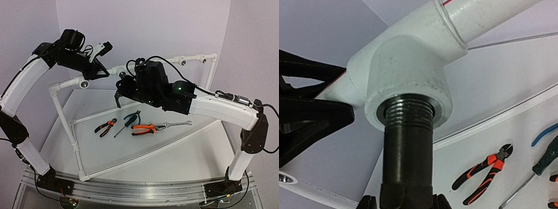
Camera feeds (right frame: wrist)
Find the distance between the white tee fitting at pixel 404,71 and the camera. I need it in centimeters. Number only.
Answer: 8.3
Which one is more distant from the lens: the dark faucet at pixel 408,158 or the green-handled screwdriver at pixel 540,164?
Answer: green-handled screwdriver
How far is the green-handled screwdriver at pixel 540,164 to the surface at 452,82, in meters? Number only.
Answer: 0.373
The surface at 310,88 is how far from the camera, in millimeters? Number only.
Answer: 154
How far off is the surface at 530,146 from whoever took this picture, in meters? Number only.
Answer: 0.404
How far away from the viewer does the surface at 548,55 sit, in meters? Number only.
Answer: 0.479
